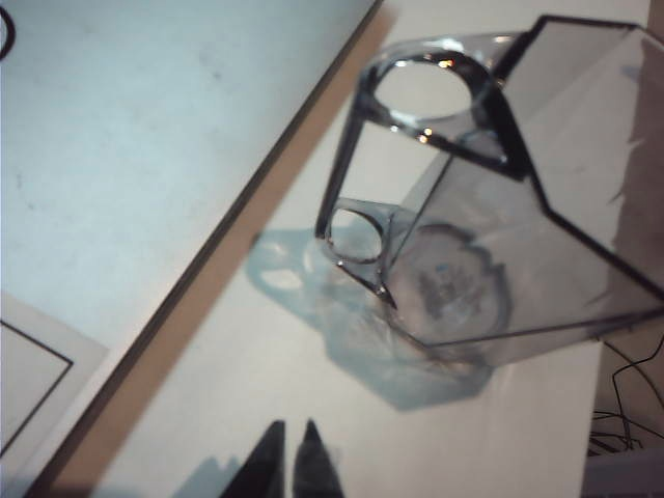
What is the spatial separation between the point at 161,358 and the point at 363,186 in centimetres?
10.8

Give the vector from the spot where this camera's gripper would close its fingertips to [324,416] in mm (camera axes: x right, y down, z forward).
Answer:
(3, 21, 71)

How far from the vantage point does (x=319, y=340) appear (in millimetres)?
176

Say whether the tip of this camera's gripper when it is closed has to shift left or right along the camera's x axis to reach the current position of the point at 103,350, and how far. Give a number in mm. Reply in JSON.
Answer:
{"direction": "left", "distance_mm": 59}

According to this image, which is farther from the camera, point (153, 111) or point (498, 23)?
point (498, 23)

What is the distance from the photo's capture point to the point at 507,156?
0.316 feet

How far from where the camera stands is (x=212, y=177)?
168 mm

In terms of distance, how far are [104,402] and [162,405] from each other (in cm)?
1.7

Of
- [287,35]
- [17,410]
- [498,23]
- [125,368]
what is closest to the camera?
[17,410]

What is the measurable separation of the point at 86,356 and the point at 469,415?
13.4 centimetres

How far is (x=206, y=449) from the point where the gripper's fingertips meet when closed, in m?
0.071

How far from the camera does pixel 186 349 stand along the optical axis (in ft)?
0.531

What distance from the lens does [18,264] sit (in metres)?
0.139

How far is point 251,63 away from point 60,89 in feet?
0.230

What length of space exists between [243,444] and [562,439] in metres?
0.124

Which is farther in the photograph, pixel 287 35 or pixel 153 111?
pixel 287 35

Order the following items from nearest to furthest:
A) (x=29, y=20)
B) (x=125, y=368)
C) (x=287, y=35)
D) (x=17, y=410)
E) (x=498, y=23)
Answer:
(x=17, y=410) < (x=125, y=368) < (x=29, y=20) < (x=287, y=35) < (x=498, y=23)

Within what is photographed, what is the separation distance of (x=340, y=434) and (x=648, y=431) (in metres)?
1.109

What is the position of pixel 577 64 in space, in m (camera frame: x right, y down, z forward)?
(0.065, -0.051, 0.130)

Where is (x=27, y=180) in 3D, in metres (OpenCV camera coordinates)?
(-0.099, -0.022, 0.149)

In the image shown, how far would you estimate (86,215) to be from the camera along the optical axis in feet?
0.493

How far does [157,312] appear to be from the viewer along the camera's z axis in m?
0.148

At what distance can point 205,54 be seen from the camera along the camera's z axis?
18.8 centimetres

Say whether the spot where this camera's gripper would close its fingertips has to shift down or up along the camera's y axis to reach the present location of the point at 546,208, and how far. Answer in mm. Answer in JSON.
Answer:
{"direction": "up", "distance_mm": 46}

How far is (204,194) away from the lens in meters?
0.164

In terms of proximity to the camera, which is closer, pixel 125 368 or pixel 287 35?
pixel 125 368

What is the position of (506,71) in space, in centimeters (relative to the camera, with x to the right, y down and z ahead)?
(3.8, -4.1, 10.7)
